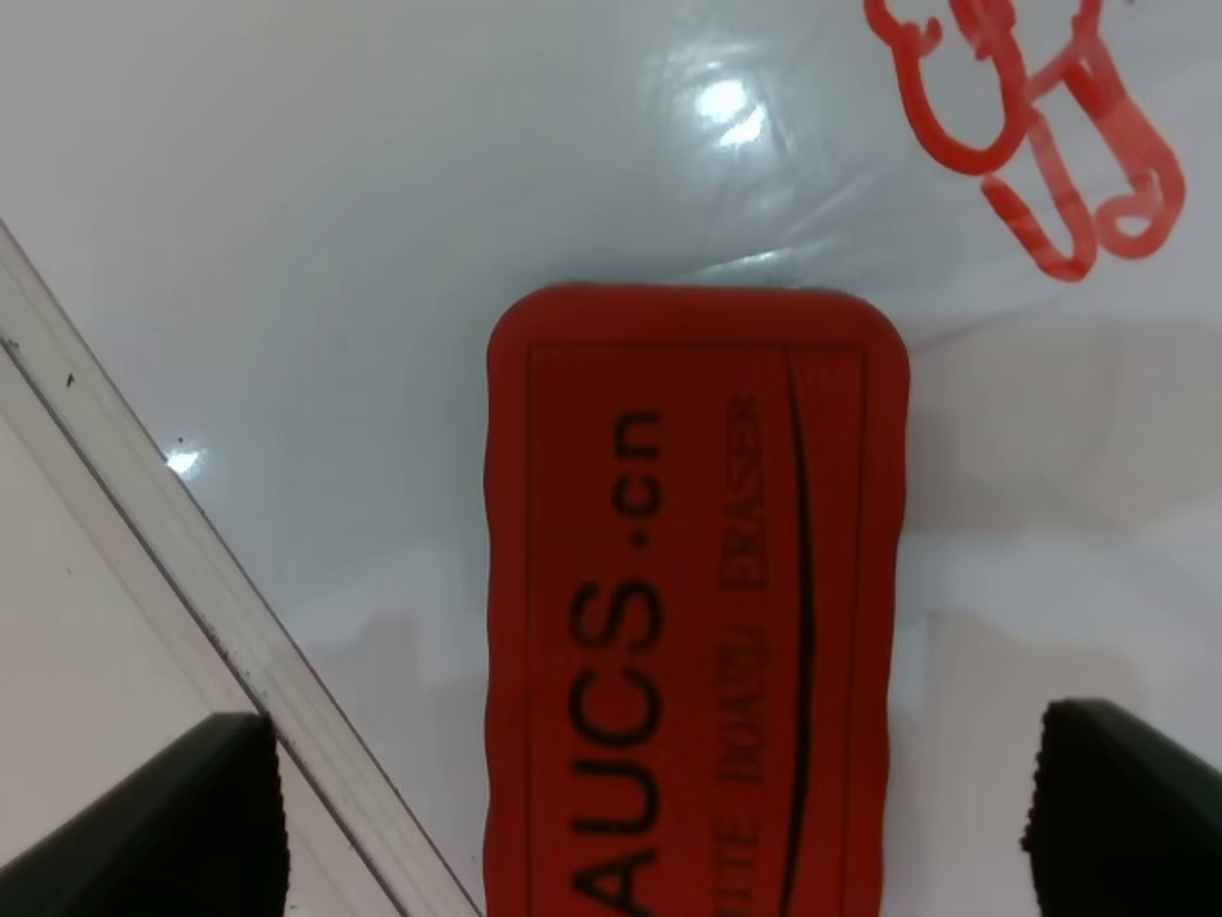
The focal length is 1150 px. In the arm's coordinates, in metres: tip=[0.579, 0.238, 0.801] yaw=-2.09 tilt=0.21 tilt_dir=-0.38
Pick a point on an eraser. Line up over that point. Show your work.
Eraser: at (695, 595)
Where the gripper would land: (653, 629)
Gap right in the image ~ 0.006 m
Gap up in the image ~ 0.005 m
Image right, in the arm's axes = (cos(yaw), sin(yaw)) = (cos(-2.09), sin(-2.09)) = (-0.496, -0.868)
Image up, in the arm's axes = (-sin(yaw), cos(yaw)) = (0.868, -0.496)
Move = gap right * image right + gap up * image up = 0.006 * (-0.496, -0.868) + 0.005 * (0.868, -0.496) = (0.001, -0.008) m
Goal = tip + move = (0.579, 0.238) + (0.001, -0.008) = (0.580, 0.230) m
Length of the move = sqrt(0.001**2 + (-0.008)**2) = 0.008 m
Lined up already (within 0.02 m)? 0.008 < 0.02, so yes
